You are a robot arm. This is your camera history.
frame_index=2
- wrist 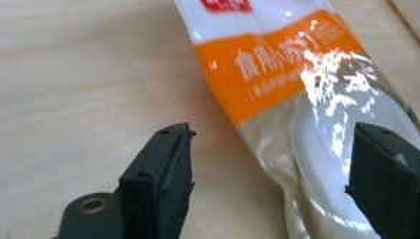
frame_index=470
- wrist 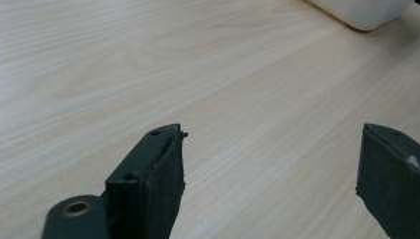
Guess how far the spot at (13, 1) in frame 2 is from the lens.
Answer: From the look of it, the spot at (13, 1) in frame 2 is 15.0 centimeters from the camera.
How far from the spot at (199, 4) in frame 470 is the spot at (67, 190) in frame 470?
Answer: Measured point to point, the spot at (67, 190) in frame 470 and the spot at (199, 4) in frame 470 are 23.9 centimeters apart.
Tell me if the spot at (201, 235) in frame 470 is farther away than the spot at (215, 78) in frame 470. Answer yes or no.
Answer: no
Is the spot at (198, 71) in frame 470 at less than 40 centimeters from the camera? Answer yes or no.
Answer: yes
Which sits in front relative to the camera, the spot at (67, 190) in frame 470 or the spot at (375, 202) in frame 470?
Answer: The spot at (67, 190) in frame 470 and the spot at (375, 202) in frame 470 differ in depth, and the closer of them is the spot at (375, 202) in frame 470.
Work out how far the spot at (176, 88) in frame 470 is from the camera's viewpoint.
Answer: In camera coordinates, the spot at (176, 88) in frame 470 has a depth of 23.9 centimeters.
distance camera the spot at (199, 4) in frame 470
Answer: The distance from the camera to the spot at (199, 4) in frame 470 is 33.8 centimeters.
